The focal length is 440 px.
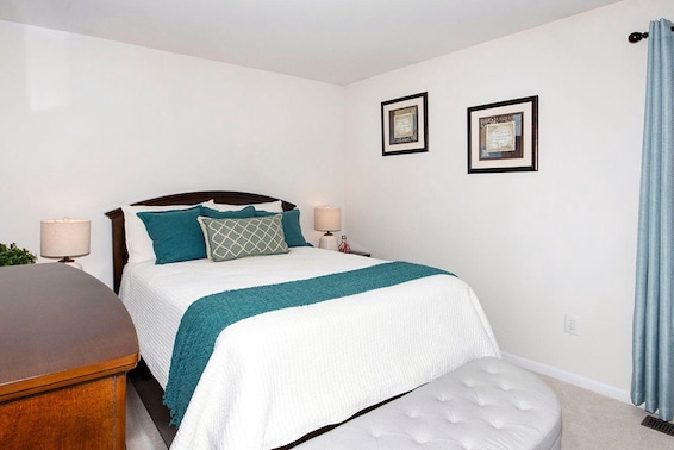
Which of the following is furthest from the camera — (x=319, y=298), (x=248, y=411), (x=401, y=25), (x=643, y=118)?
(x=401, y=25)

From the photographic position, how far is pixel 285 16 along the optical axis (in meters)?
2.83

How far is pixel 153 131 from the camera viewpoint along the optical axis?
3.55 m

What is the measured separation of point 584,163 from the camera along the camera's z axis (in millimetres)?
2815

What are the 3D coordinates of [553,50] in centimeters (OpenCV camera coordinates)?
(145, -117, 295)

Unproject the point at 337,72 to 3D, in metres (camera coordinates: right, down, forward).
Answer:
(0.01, -1.43, 4.16)

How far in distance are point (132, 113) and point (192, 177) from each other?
26.0 inches

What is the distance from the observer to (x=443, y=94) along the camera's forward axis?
369 centimetres

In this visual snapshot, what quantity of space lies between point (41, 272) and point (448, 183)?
2.96 metres

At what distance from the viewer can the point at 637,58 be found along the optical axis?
256cm

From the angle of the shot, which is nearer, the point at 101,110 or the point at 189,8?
the point at 189,8

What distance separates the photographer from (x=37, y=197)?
10.2ft

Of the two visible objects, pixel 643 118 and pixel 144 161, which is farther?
pixel 144 161

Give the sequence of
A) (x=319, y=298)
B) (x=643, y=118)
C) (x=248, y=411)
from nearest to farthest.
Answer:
(x=248, y=411), (x=319, y=298), (x=643, y=118)

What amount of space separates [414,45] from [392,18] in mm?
590

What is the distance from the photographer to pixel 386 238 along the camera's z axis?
14.1 ft

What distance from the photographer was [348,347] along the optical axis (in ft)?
6.22

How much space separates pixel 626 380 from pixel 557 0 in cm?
233

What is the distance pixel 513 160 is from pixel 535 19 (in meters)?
0.93

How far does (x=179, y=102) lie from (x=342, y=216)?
1.99m

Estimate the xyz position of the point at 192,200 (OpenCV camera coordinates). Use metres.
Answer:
(-1.19, -0.20, 3.65)

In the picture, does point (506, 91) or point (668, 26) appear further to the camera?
point (506, 91)

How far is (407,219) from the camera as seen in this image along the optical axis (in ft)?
13.3
